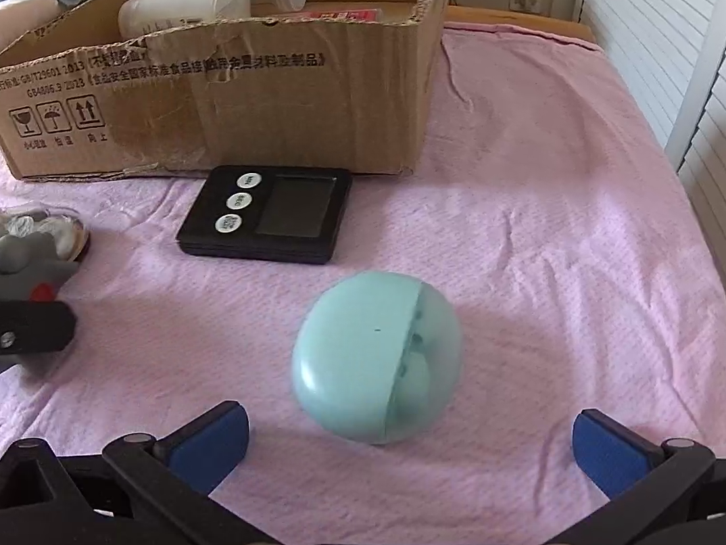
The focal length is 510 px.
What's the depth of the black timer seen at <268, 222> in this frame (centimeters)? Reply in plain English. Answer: 19.9 cm or so.
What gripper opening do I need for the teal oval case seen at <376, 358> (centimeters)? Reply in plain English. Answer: I'd put it at 5.1 cm.
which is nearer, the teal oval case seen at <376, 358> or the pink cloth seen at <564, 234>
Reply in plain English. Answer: The teal oval case, I think.
